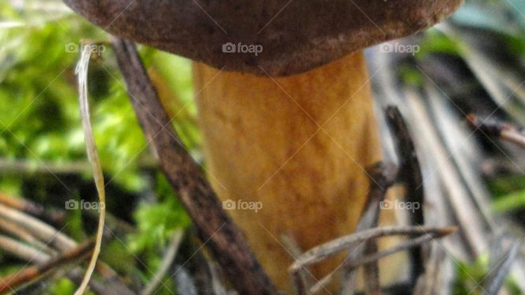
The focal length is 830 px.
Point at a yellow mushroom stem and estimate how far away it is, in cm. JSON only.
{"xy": [290, 154], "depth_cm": 11.6}
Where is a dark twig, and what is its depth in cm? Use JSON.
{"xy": [199, 197], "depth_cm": 10.9}
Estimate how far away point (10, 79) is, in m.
0.153
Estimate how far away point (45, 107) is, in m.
0.152
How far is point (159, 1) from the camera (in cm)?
9.0
